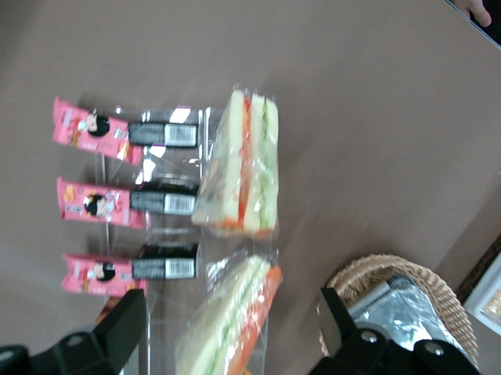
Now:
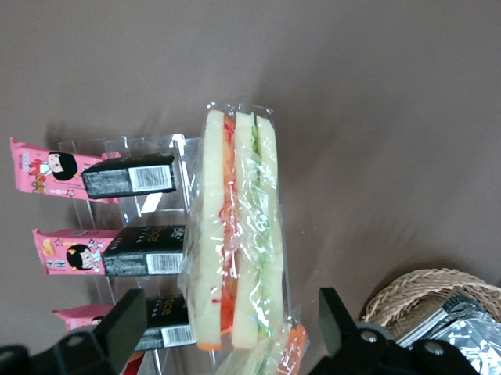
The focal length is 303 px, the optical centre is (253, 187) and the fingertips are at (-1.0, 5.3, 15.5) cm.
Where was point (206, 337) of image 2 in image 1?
[229, 215]
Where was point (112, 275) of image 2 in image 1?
[135, 209]
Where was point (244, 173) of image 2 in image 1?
[256, 130]
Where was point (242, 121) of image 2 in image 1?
[256, 100]
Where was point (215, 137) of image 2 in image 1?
[238, 106]
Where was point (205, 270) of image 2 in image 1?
[229, 180]
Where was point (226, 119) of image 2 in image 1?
[245, 97]
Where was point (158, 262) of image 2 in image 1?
[174, 203]
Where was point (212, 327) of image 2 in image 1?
[233, 211]
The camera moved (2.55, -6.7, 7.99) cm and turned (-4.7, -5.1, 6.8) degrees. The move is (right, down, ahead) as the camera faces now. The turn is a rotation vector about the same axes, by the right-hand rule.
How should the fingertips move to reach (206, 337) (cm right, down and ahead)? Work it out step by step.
In image 1: (229, 215)
Lens distortion: small
Corrected for the turn = (229, 215) rotated by (4.7, 5.1, -6.8) degrees = (258, 191)
Disparity in y = 191 - 337 = -146 px
Pixels from centre = 191 - 187 = 4 px
Depth = (focal length * move down - pixels from centre * move ahead) / disparity = (303 * (-6.7) - 4 * 7.99) / (-146) = (-2030.1 - 31.96) / (-146) = -2062.06 / (-146) = 14.1 cm
Right of the camera = (x - centre x) * depth / focal length = (206 - 253) * 14.1 / 303 = -2.2 cm
Down from the camera = (y - centre y) * depth / focal length = (337 - 187) * 14.1 / 303 = 7.0 cm
From the fingertips = (right, down, depth) - fingertips = (-2.2, 7.0, 14.1) - (-1.0, 5.3, 15.5) = (-1.2, 1.7, -1.4) cm
Between the fingers? maybe
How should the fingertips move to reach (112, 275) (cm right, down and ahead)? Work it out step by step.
In image 1: (135, 209)
Lens distortion: small
Corrected for the turn = (135, 209) rotated by (4.7, 5.1, -6.8) degrees = (167, 196)
Disparity in y = 196 - 275 = -79 px
Pixels from centre = 196 - 187 = 9 px
Depth = (focal length * move down - pixels from centre * move ahead) / disparity = (303 * (-6.7) - 9 * 7.99) / (-79) = (-2030.1 - 71.91) / (-79) = -2102.01 / (-79) = 26.6 cm
Right of the camera ~ -12.6 cm
Down from the camera ~ 7.8 cm
From the fingertips = (right, down, depth) - fingertips = (-12.6, 7.8, 26.6) - (-1.0, 5.3, 15.5) = (-11.6, 2.5, 11.1) cm
Between the fingers? no
